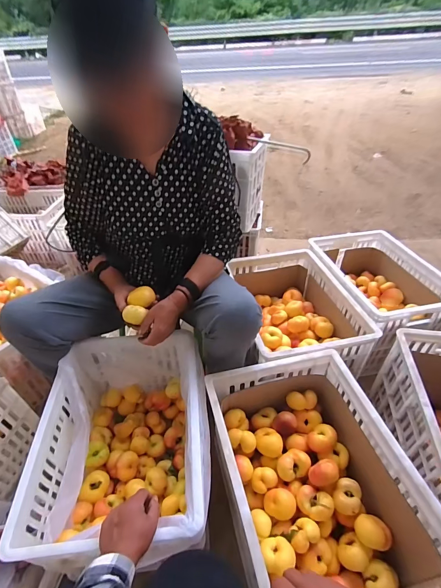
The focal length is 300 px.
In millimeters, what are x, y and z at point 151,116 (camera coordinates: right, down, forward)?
(-144, -362, 696)

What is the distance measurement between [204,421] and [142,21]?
0.749 m

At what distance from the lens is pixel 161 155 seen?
750 mm

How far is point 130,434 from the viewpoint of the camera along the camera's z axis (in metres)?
0.825

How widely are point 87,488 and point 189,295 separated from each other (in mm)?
541

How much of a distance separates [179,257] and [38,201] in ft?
4.420

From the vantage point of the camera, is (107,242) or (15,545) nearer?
(15,545)

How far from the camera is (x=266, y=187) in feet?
8.308

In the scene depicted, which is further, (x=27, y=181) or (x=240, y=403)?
(x=27, y=181)

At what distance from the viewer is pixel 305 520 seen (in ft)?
1.944

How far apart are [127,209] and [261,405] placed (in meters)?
0.614

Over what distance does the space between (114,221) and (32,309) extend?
29.6 centimetres

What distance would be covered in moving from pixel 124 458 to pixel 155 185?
706 millimetres

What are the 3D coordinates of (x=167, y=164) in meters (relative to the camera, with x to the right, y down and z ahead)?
(-0.124, -0.293, 0.762)

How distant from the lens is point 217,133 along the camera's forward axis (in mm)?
772

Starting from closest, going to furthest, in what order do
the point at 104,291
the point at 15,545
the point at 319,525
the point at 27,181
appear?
1. the point at 15,545
2. the point at 319,525
3. the point at 104,291
4. the point at 27,181

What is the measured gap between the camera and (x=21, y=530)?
0.487 m

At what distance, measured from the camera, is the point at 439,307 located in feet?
3.080

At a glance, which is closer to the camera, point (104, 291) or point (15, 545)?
point (15, 545)

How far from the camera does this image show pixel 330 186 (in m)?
2.453

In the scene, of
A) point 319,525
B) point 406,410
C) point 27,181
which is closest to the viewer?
point 319,525

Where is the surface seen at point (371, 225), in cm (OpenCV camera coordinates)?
(91.5, -39.3, 191.4)

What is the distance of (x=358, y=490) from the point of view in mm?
624
